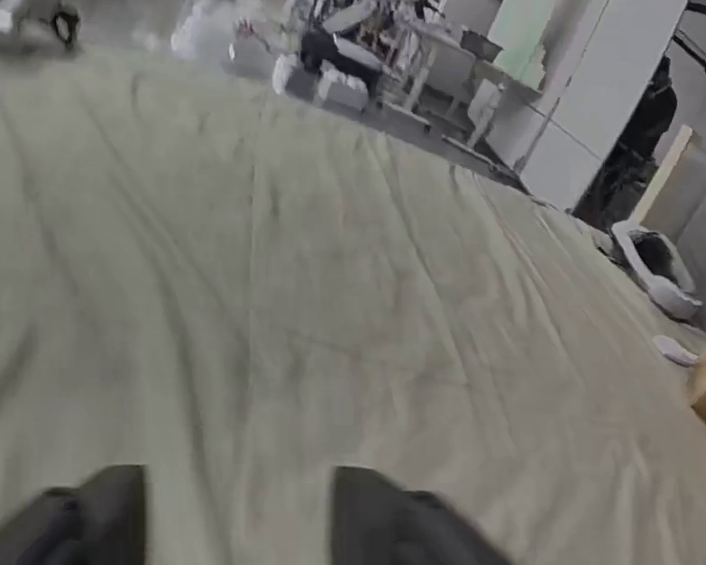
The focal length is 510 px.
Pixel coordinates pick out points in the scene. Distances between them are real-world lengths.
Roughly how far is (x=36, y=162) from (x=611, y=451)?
0.644 meters

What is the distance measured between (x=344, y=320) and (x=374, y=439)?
12.6 centimetres

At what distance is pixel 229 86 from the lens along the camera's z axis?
35.54 inches

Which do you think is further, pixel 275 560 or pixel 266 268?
pixel 266 268

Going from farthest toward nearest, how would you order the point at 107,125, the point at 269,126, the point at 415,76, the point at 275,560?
the point at 415,76 → the point at 269,126 → the point at 107,125 → the point at 275,560

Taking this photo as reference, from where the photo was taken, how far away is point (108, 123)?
54.5 cm

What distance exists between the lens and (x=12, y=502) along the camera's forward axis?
0.609 ft

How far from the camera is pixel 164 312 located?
341mm

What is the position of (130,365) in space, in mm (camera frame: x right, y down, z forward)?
(-133, 52, 288)

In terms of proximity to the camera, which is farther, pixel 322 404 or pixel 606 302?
pixel 606 302

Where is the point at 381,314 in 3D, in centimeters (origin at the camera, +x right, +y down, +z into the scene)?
(2.7, 2.9, 48.0)

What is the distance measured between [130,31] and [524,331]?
11.915 ft

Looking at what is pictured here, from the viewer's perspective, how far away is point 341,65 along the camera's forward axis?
153.02 inches

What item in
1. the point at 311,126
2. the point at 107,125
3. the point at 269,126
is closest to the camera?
the point at 107,125

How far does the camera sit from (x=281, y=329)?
1.279 feet

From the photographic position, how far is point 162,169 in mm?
510

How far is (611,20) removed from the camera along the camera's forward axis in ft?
9.844

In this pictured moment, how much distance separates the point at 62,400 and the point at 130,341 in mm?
67

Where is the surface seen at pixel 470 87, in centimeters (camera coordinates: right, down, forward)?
(133.6, -207.1, 527.3)

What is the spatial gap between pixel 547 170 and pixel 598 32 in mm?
1074

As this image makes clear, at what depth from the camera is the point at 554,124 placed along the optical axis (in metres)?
3.463

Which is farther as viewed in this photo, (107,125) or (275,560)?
(107,125)

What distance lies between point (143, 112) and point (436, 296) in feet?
1.460
